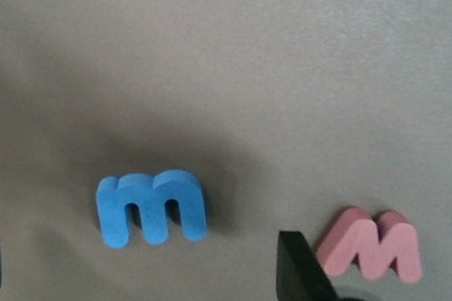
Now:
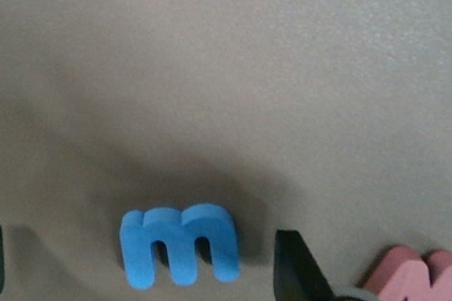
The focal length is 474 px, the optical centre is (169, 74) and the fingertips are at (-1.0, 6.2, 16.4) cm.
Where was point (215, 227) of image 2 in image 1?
[184, 191]
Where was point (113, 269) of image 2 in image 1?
[90, 231]
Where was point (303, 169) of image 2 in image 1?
[265, 137]
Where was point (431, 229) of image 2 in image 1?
[382, 193]
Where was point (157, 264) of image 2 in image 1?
[131, 225]
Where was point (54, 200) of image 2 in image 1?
[34, 167]
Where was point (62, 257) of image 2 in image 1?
[42, 220]
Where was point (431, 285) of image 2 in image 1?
[380, 242]
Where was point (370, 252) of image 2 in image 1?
[327, 213]
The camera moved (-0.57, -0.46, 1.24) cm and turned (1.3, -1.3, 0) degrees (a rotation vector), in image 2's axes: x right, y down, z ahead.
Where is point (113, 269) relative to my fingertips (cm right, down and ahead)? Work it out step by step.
Match in image 1: (90, 231)
Lens distortion: small
Without the rotation = (90, 231) rotated by (-1.3, 1.3, 0) degrees = (100, 242)
Shift in y = 242 - 269 = -27 px
Pixels from centre = 242 - 74 = 168 px
Depth = (focal length * move down - pixels from centre * move ahead) / shift = (474 * (-0.46) - 168 * 1.24) / (-27) = (-218.04 - 208.32) / (-27) = -426.36 / (-27) = 15.8 cm
Right of the camera = (x - centre x) * depth / focal length = (113 - 169) * 15.8 / 474 = -1.9 cm
Down from the camera = (y - centre y) * depth / focal length = (269 - 74) * 15.8 / 474 = 6.5 cm
Offset = (right, down, depth) - fingertips = (-1.9, 6.5, 15.8) - (-1.0, 6.2, 16.4) = (-0.9, 0.3, -0.6) cm
Would closing now pinch that exact spot? yes
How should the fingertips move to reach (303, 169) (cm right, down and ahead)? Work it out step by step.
Match in image 1: (265, 137)
Lens distortion: small
Without the rotation = (265, 137) rotated by (-1.3, 1.3, 0) degrees = (277, 148)
Shift in x = 277 - 303 = -26 px
Pixels from centre = 277 - 169 = 108 px
Depth = (focal length * move right - pixels from centre * move ahead) / shift = (474 * (-0.57) - 108 * 1.24) / (-26) = (-270.18 - 133.92) / (-26) = -404.1 / (-26) = 15.5 cm
Right of the camera = (x - centre x) * depth / focal length = (303 - 169) * 15.5 / 474 = 4.4 cm
Down from the camera = (y - centre y) * depth / focal length = (169 - 74) * 15.5 / 474 = 3.1 cm
Offset = (right, down, depth) - fingertips = (4.4, 3.1, 15.5) - (-1.0, 6.2, 16.4) = (5.4, -3.1, -0.9) cm
Would closing now pinch that exact spot? no
